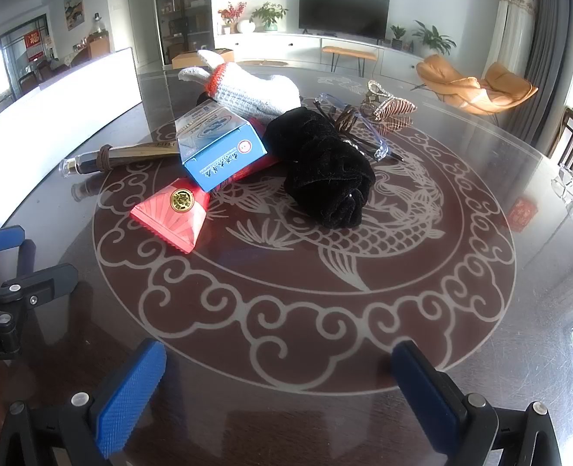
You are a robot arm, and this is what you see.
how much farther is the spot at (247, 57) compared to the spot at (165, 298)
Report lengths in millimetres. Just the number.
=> 2327
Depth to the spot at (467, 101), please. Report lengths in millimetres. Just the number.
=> 1297
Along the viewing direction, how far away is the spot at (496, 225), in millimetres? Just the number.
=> 177
